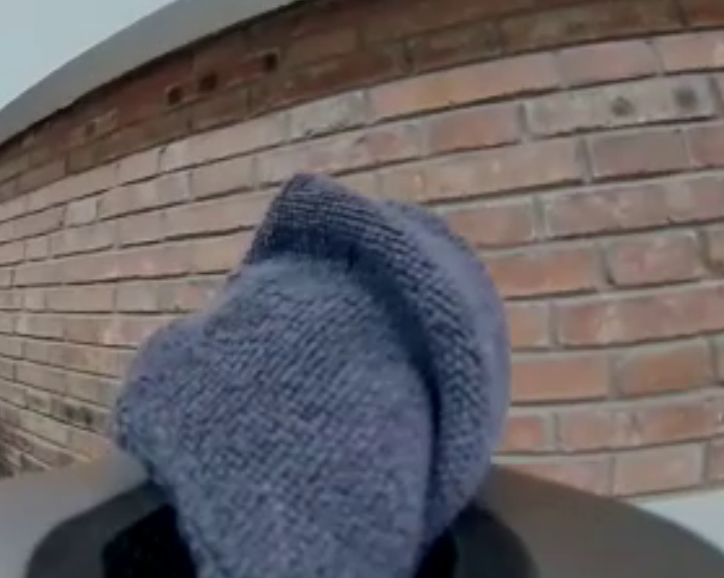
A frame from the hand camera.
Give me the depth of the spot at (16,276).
0.730 m.

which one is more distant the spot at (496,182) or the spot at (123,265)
The spot at (123,265).

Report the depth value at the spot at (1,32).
0.572 m.

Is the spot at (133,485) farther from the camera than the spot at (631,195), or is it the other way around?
The spot at (631,195).

